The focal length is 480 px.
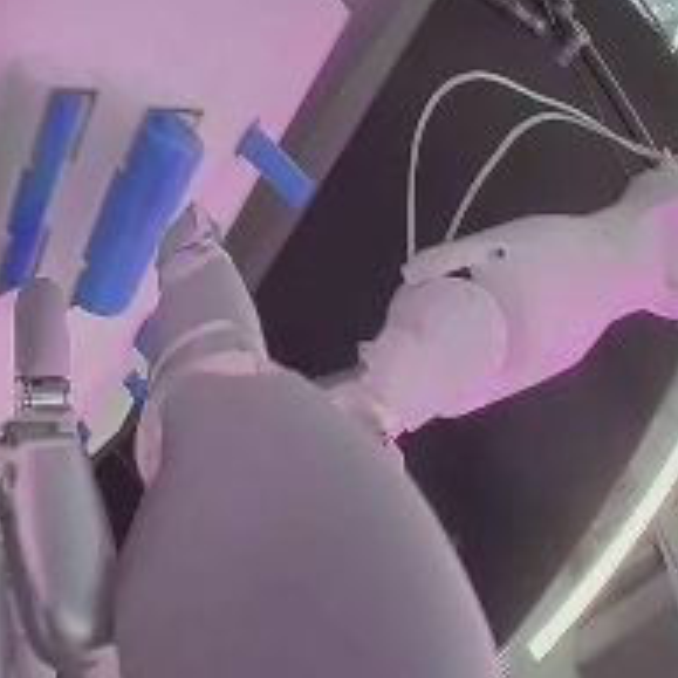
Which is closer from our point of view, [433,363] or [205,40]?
[205,40]

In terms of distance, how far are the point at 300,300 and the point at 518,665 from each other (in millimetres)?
1942

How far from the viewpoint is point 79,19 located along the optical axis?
103mm

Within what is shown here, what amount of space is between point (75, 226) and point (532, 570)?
4.112 feet

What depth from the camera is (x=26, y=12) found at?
84 millimetres

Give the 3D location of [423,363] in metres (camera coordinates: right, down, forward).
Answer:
(0.069, 0.015, 0.401)

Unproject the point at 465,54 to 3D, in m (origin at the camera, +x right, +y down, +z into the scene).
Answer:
(0.216, -0.343, 0.720)

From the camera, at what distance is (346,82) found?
18.41 inches

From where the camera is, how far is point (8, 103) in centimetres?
9.2

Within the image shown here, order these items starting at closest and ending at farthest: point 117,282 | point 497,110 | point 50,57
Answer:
point 50,57 → point 117,282 → point 497,110

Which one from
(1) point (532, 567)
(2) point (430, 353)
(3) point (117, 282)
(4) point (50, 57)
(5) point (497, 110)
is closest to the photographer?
(4) point (50, 57)

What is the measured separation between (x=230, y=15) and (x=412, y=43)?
623 mm

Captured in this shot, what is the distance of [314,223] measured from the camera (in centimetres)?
82.9

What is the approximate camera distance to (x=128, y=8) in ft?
0.390

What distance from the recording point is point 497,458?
1060 millimetres

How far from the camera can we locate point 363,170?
2.583ft

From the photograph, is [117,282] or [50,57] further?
[117,282]

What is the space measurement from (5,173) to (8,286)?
0.106 ft

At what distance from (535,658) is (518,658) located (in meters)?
0.138

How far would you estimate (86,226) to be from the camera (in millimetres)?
139

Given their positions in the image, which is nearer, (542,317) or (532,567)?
(542,317)

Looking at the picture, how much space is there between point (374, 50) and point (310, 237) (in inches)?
14.12

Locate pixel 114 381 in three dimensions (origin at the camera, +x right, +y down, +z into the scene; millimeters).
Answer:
(-165, 23, 325)
